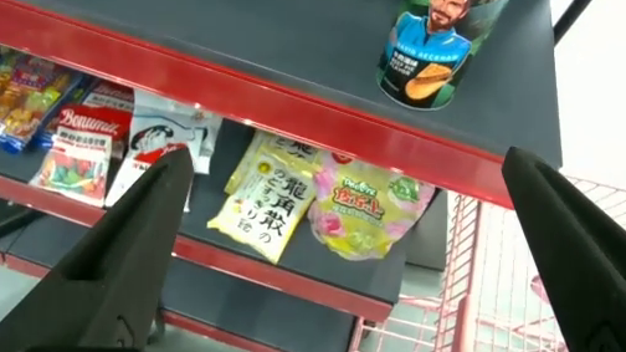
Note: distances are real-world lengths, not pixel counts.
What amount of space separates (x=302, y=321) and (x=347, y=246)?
0.444 m

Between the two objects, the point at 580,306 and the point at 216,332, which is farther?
the point at 216,332

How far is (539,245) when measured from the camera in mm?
105

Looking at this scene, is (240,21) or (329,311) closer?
(240,21)

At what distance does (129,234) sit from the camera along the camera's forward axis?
0.089 meters

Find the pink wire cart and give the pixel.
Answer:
(502, 312)

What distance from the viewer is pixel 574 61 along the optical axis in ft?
2.449

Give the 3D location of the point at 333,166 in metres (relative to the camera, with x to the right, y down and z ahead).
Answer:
(0.028, -0.014, 0.575)

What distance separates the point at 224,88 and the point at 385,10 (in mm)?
171

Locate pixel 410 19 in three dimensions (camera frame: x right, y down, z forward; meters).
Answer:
(0.063, -0.102, 0.263)

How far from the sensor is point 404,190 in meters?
0.563

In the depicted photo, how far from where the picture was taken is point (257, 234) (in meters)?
0.676

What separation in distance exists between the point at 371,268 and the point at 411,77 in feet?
1.549

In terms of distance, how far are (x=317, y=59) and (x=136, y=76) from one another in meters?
0.145

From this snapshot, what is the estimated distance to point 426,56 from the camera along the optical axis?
269mm

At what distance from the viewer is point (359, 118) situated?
0.301 metres

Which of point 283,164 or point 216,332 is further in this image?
point 216,332

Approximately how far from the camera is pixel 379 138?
30.3cm

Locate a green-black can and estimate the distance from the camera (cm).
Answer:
(446,20), 24.6 cm
